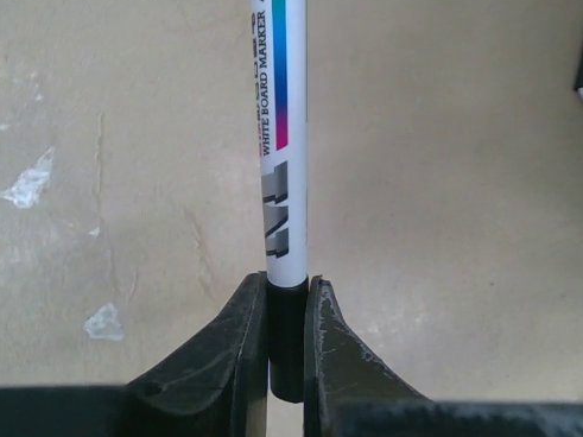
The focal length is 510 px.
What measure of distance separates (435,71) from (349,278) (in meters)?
0.12

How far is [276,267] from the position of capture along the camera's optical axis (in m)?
0.12

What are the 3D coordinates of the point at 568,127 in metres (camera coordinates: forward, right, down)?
(0.290, 0.163, -0.054)

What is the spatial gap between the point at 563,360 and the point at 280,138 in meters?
0.26

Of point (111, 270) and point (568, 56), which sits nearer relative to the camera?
point (111, 270)

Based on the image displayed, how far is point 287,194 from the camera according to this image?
110 millimetres

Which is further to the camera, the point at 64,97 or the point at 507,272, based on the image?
the point at 507,272

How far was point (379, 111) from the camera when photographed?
10.42 inches

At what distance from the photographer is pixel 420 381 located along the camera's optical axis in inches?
10.55

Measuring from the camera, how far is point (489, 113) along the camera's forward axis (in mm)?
279

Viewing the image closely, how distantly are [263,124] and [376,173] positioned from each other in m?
0.17

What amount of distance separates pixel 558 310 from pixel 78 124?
0.896 ft

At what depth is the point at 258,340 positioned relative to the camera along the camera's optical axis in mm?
110

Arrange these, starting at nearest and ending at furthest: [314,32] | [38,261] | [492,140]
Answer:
[38,261] → [314,32] → [492,140]

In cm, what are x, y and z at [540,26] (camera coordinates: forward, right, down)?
(28.7, 14.6, -11.2)

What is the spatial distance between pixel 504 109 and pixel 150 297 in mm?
214

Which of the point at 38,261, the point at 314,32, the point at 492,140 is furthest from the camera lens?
the point at 492,140

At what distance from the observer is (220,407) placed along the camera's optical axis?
0.07 meters

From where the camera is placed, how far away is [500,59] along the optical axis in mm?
281

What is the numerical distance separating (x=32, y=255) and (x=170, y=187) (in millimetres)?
66

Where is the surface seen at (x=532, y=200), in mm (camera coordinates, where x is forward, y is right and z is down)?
(284, 138, -11)

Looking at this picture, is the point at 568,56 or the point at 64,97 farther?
the point at 568,56

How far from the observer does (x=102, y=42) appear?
0.776 ft
